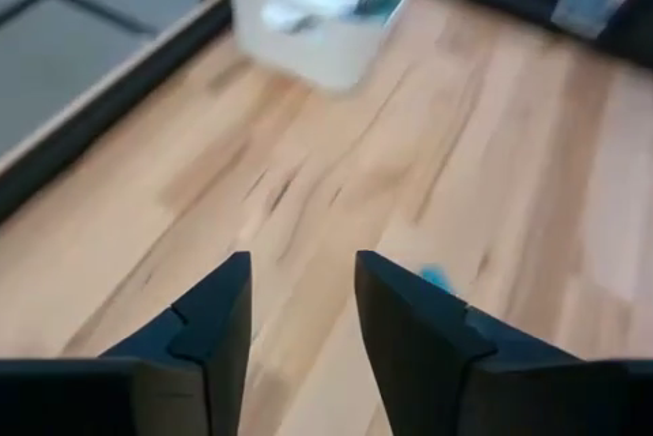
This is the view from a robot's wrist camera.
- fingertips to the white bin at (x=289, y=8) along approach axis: 28.9 centimeters.
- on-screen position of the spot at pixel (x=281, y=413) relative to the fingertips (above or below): Below.
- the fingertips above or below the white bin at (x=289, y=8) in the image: Below.
